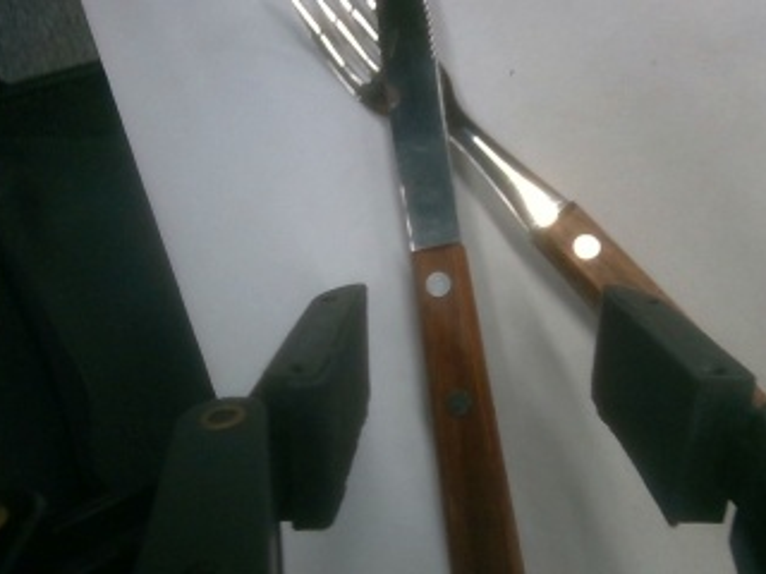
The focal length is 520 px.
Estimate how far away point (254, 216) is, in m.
0.14
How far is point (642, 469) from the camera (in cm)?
8.0
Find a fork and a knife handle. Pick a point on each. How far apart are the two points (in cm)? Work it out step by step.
Fork: pixel (590, 257), depth ≈ 12.1 cm
Knife handle: pixel (467, 450), depth ≈ 11.3 cm
Offset across the image ≈ 5.2 cm
Depth offset = 12.1 − 11.3 = 0.8 cm
Distance = √(offset across the image² + depth offset²) = √(5.2² + 0.8²) = 5.3 cm
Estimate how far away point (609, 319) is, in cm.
9.0
